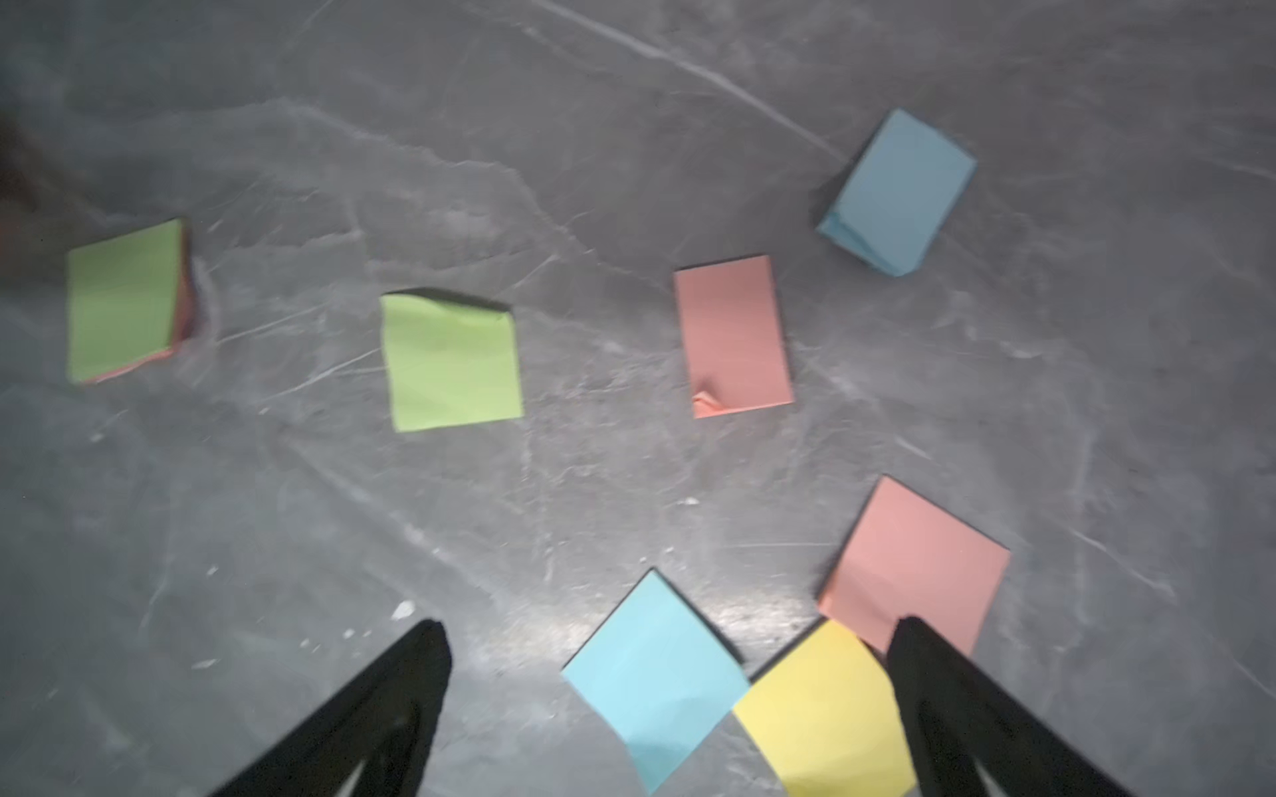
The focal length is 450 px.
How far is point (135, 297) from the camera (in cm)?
26.8
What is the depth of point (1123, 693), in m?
0.233
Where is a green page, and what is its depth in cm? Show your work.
Pixel: (449, 350)
Edge pixels: (385, 364), (516, 348)
Size in pixels = √((516 - 385)² + (364 - 348)²) = 132 px
Actual size ≈ 7.8 cm
Distance = focal length · actual size / size in pixels = 450 · 7.8 / 132 = 26.6 cm
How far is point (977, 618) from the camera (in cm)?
23.4
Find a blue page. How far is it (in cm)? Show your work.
Pixel: (658, 676)
Edge pixels: (600, 626), (704, 738)
Size in pixels = √((704 - 600)² + (738 - 626)²) = 153 px
Actual size ≈ 8.0 cm
Distance = focal length · actual size / size in pixels = 450 · 8.0 / 153 = 23.5 cm
